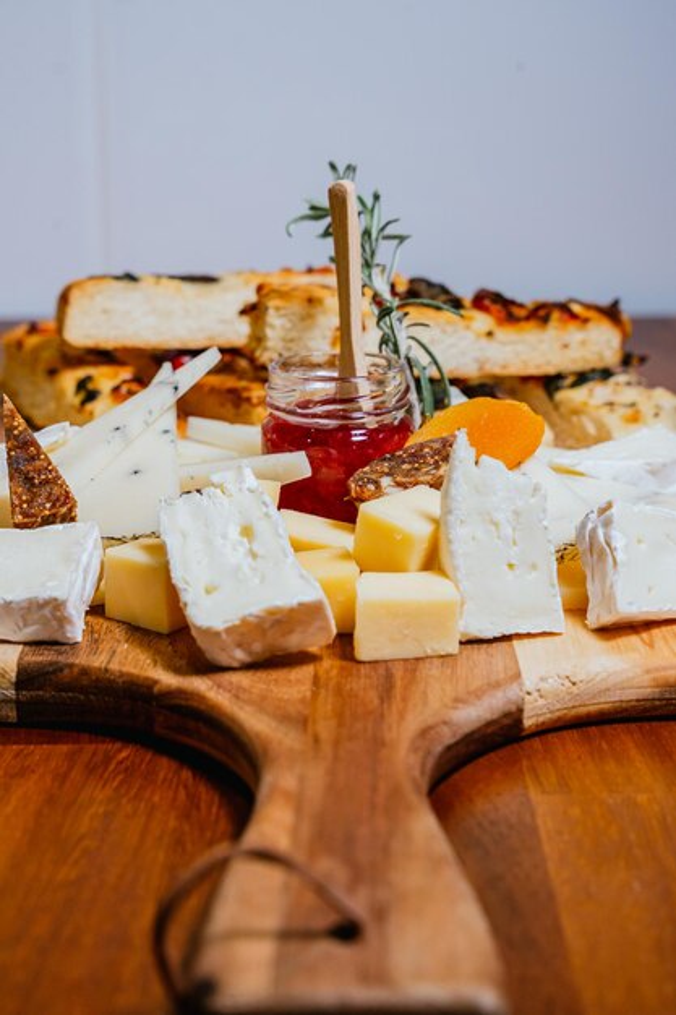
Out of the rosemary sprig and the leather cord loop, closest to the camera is the leather cord loop.
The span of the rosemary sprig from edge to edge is 27 mm.
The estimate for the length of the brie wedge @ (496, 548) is 61 mm.
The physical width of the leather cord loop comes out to 41 mm.
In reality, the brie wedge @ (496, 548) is 32 mm wide.
